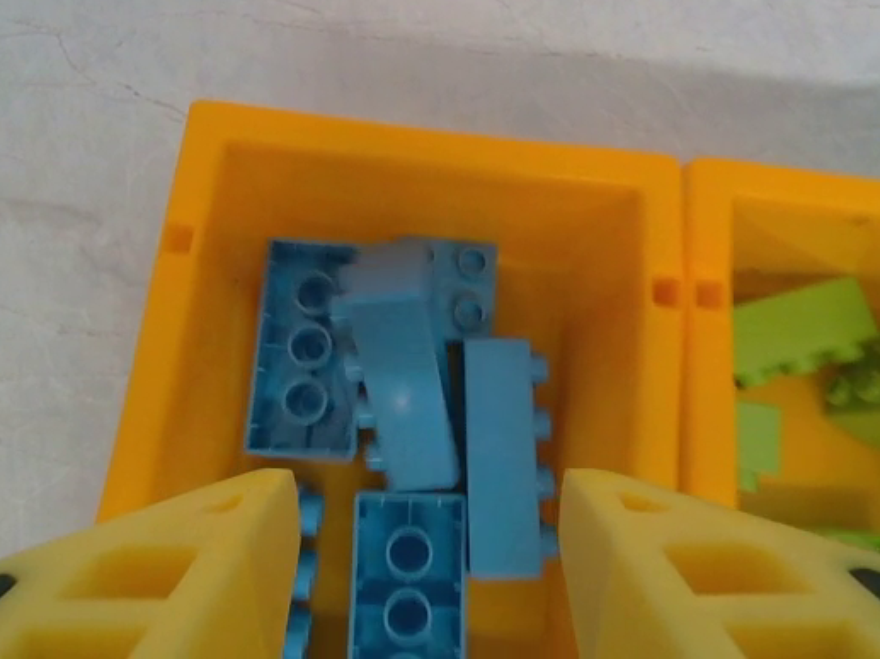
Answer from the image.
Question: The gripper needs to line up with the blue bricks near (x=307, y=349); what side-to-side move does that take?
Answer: Left: 3.5 cm

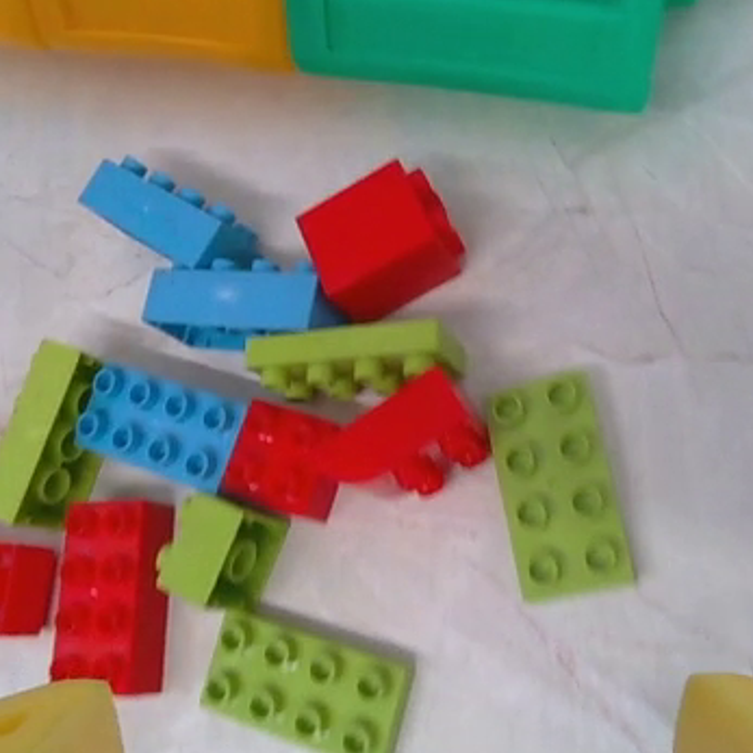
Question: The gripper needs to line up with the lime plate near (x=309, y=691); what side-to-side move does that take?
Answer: Left: 2.4 cm

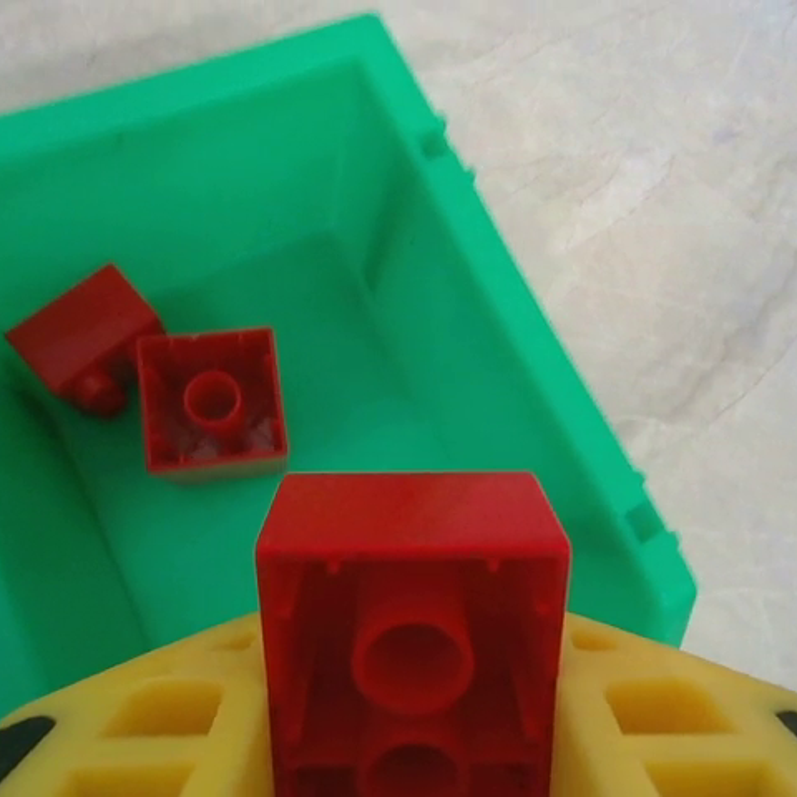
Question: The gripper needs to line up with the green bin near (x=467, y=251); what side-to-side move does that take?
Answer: Right: 1.2 cm

